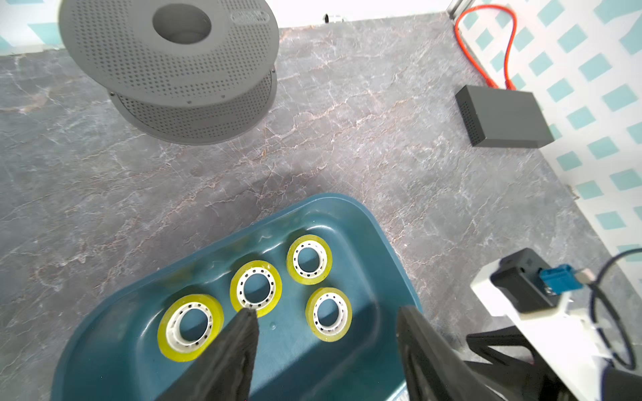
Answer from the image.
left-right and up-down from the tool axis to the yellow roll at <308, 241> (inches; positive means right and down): -0.6, 2.5
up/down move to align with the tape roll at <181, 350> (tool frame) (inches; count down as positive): 4.2
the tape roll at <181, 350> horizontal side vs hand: left
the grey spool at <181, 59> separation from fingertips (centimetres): 25.5
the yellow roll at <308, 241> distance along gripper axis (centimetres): 13.3
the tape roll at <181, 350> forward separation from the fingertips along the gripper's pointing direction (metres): 0.051
